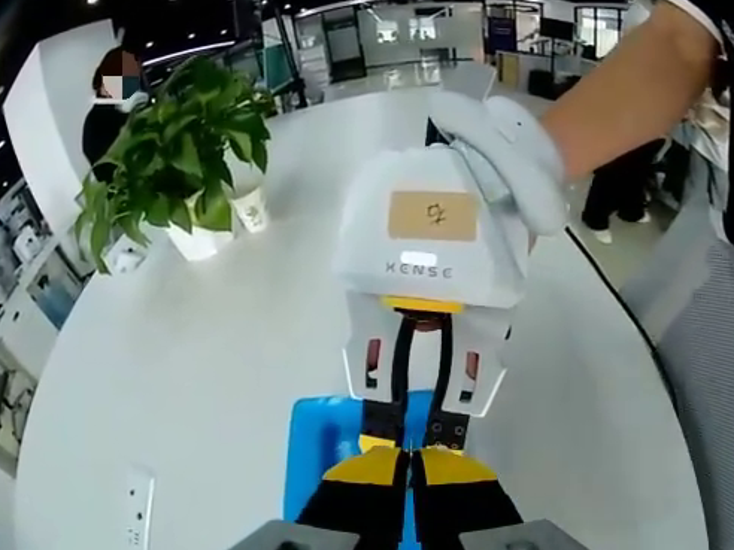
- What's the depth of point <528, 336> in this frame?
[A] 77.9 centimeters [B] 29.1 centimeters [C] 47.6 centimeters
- B
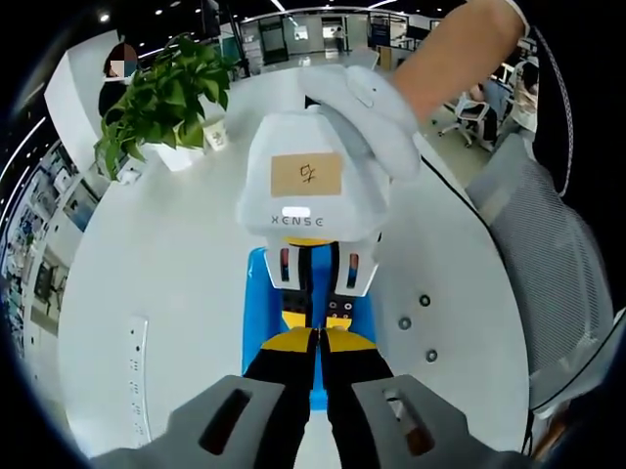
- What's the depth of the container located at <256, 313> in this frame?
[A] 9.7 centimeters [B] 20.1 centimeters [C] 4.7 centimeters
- B
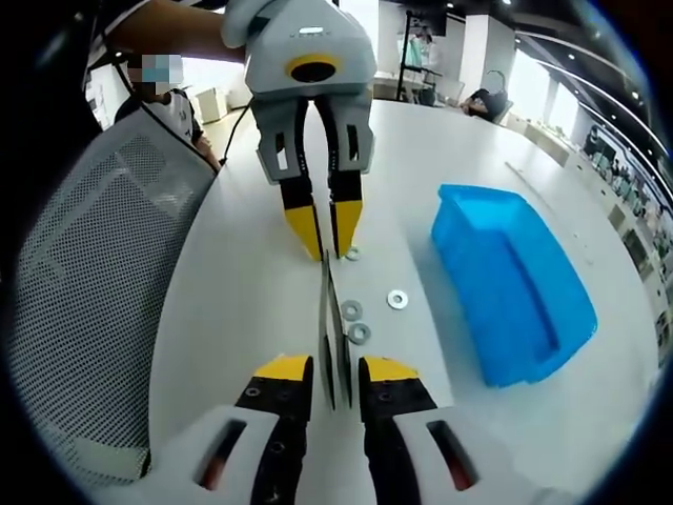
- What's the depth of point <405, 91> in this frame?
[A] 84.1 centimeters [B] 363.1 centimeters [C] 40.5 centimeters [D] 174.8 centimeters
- D
